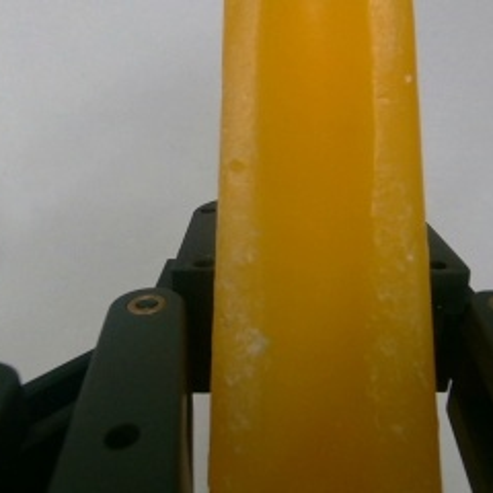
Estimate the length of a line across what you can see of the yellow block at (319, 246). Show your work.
Physical size ≈ 3.5 cm
Opposite edges: (218, 246), (426, 246)
Apparent size = 426 - 218 = 208 px
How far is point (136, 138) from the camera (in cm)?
21.6
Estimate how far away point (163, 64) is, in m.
0.229
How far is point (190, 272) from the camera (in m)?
0.085
